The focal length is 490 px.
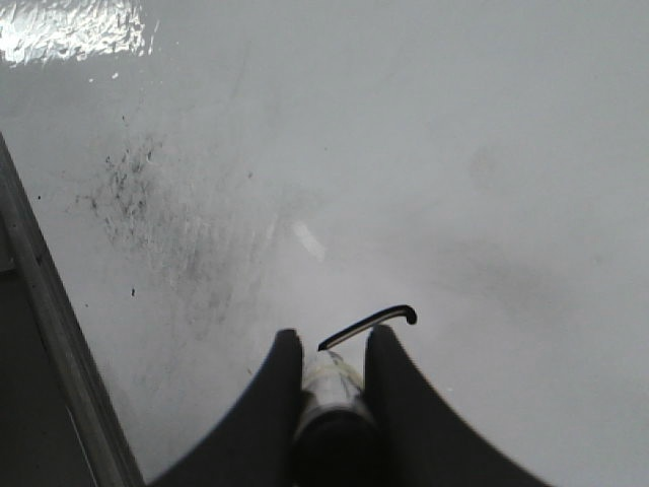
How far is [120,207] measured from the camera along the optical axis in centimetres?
28.0

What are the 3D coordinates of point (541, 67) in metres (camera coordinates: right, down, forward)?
(0.089, -0.069, 0.210)

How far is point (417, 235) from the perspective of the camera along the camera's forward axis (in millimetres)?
210

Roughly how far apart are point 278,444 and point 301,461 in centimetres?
1.1

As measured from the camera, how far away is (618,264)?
179mm

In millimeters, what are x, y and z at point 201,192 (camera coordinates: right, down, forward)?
(-67, -21, 262)

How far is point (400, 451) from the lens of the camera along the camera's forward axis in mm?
67

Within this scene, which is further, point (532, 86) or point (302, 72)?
point (302, 72)

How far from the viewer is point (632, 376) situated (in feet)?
0.55

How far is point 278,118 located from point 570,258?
0.15 metres

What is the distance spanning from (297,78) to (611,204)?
6.21 inches

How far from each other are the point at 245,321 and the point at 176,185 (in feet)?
0.29

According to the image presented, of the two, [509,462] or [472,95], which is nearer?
[509,462]

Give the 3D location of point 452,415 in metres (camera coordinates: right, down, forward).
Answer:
(0.019, 0.028, 0.077)

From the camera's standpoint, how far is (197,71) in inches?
11.36

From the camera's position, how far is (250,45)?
27.8 centimetres

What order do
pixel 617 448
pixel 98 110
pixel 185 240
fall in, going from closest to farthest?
1. pixel 617 448
2. pixel 185 240
3. pixel 98 110

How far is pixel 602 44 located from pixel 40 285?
0.994ft

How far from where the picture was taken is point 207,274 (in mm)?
246

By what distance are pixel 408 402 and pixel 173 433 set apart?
7.11 inches

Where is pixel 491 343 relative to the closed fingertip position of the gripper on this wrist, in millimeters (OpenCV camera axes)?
(61, 10, 70)

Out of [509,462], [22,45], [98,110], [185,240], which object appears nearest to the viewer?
[509,462]

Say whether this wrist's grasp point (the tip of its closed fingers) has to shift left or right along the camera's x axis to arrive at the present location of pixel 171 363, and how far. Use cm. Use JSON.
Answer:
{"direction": "left", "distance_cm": 7.5}

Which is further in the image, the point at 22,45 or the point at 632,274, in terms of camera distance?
the point at 22,45

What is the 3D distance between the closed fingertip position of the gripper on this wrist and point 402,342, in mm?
89

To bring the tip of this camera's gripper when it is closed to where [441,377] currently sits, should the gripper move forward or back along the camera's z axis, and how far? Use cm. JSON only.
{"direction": "forward", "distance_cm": 7.4}

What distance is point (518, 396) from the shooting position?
0.588ft
